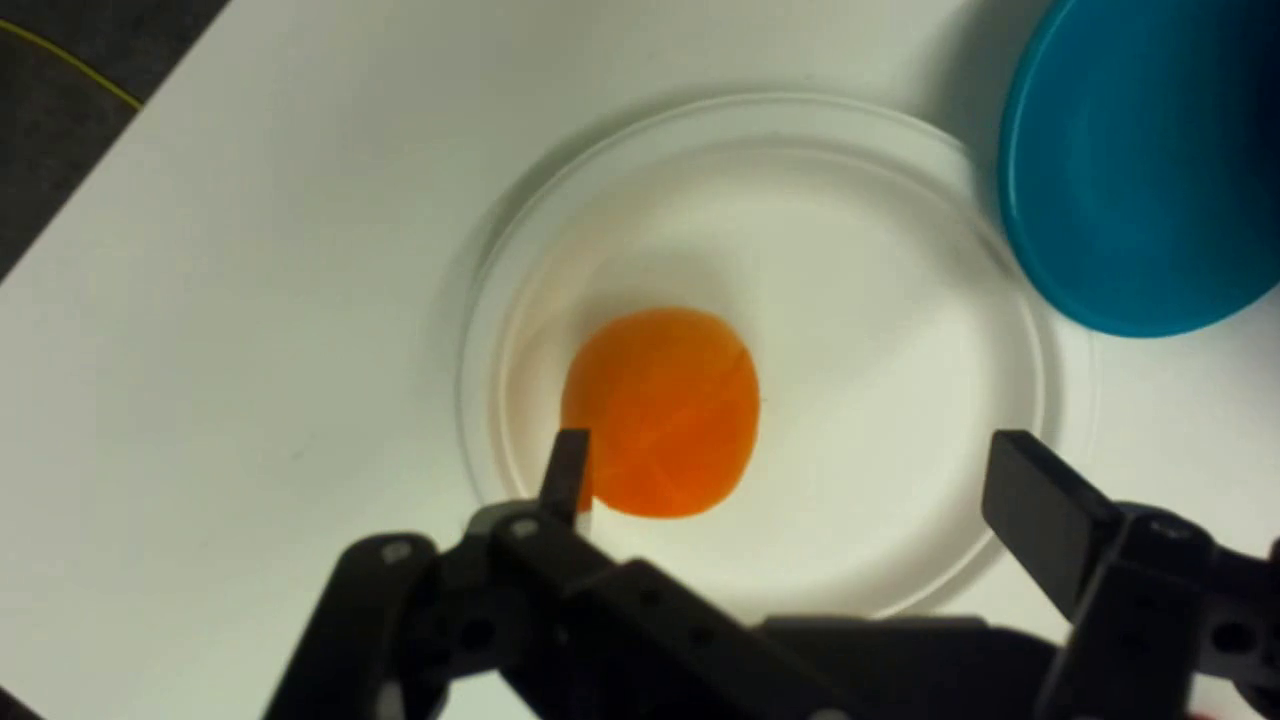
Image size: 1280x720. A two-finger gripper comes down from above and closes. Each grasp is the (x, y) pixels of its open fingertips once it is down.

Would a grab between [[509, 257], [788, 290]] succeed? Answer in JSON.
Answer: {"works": false, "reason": "slips"}

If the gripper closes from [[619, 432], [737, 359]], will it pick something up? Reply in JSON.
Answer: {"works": false, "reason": "too_narrow"}

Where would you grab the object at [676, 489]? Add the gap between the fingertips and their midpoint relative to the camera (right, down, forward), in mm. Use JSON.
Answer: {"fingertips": [[532, 362], [796, 420]], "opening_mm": 74, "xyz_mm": [6, 8, 202]}

